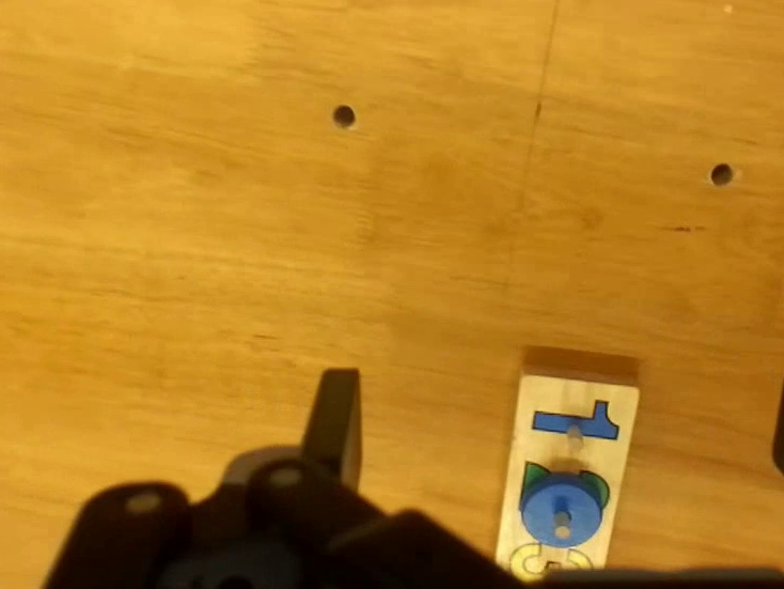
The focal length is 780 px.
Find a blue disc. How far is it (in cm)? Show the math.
Location: (563, 513)
Opposite edges: (526, 528), (593, 495)
Size in the image = sqrt((593 - 526)^2 + (528 - 495)^2) = 75 px
Real size: about 3.6 cm
Depth = focal length * real size / size in the image = 780 * 3.6 / 75 = 37.4 cm
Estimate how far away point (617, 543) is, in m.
0.393
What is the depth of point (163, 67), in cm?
34.0
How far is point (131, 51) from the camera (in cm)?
33.9
